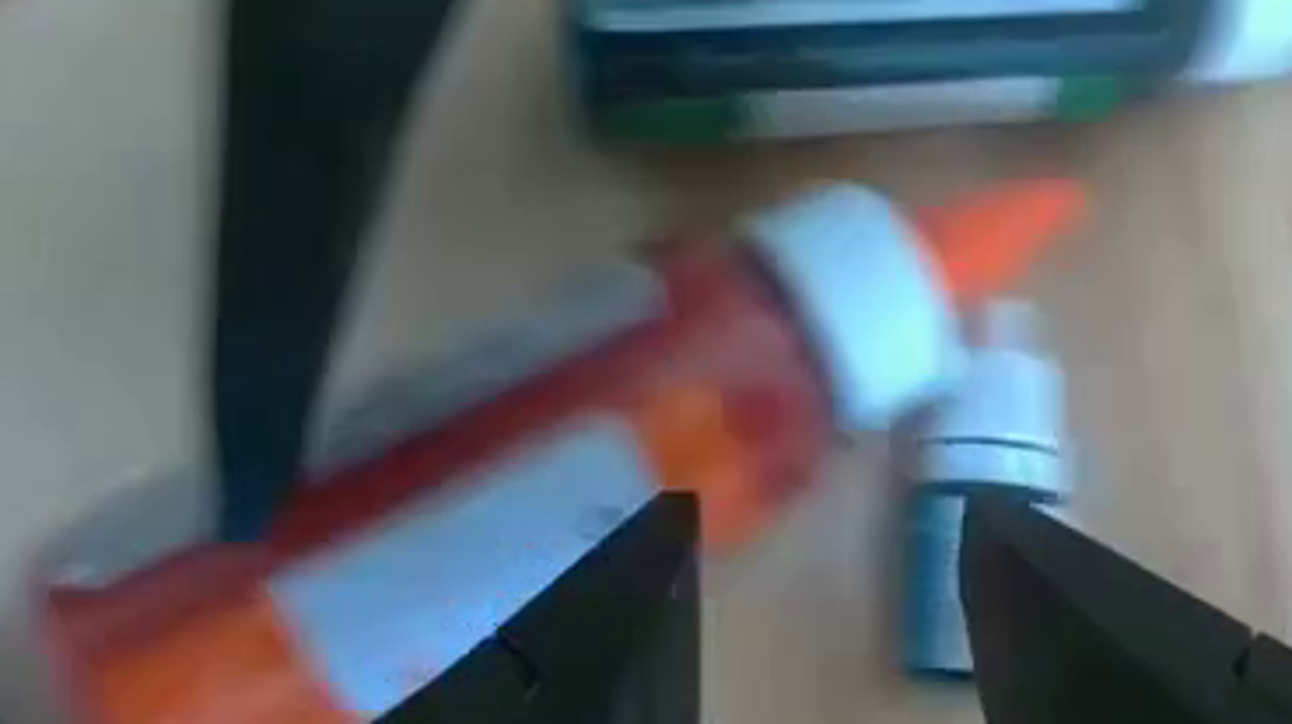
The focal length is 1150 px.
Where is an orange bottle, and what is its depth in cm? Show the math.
Location: (740, 348)
Edge pixels: (77, 709), (1082, 198)
Apparent span = sqrt((1082 - 77)**2 + (709 - 198)**2) = 1127 px
Real span ~ 12.1 cm
Depth = focal length * real span / apparent span = 1150 * 12.1 / 1127 = 12.3 cm
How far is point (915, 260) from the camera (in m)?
0.125
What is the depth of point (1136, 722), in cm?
7.0
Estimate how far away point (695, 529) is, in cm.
9.7
